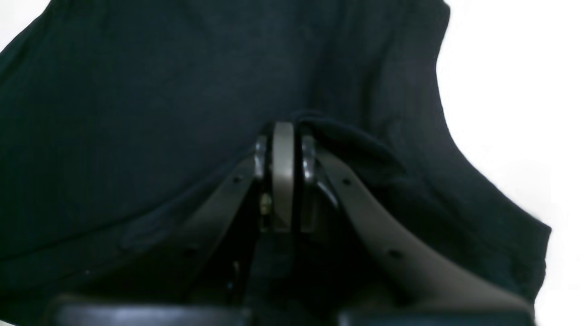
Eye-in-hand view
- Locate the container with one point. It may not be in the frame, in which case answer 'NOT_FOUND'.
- NOT_FOUND
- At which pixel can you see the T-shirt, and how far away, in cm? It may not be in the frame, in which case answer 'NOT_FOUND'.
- 135,113, 18.0 cm
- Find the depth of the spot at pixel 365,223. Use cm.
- The camera is 6.5 cm from the spot at pixel 365,223.
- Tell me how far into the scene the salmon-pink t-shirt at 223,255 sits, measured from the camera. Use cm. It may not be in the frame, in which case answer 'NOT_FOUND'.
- NOT_FOUND
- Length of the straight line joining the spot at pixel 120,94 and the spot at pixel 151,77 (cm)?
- They're about 2.6 cm apart.
